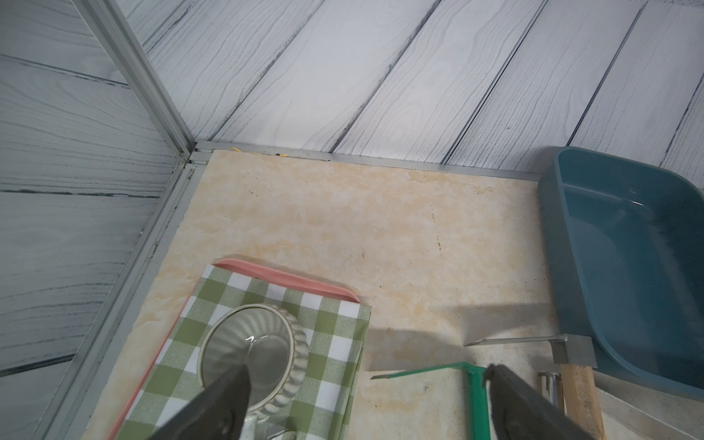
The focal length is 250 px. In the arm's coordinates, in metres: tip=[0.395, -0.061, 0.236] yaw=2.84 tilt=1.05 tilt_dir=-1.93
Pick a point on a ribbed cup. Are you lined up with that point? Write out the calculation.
Ribbed cup: at (253, 351)
Spot straight below the gripper: (338, 391)
Offset right in the image ≈ -0.102 m
Offset up in the image ≈ 0.037 m
Image right, in the arm's axes = (cos(yaw), sin(yaw)) = (cos(2.84), sin(2.84)) = (-0.955, 0.297)
Image up, in the arm's axes = (-sin(yaw), cos(yaw)) = (-0.297, -0.955)
Move = offset right · image right + offset up · image up = -0.102 · (-0.955, 0.297) + 0.037 · (-0.297, -0.955) = (0.086, -0.066) m
New position = tip + move = (0.395, -0.061) + (0.086, -0.066) = (0.481, -0.127) m
Length of the move = √(0.086² + (-0.066)²) = 0.108 m
Lined up (within 0.02 m)? 0.108 ≥ 0.02, so no
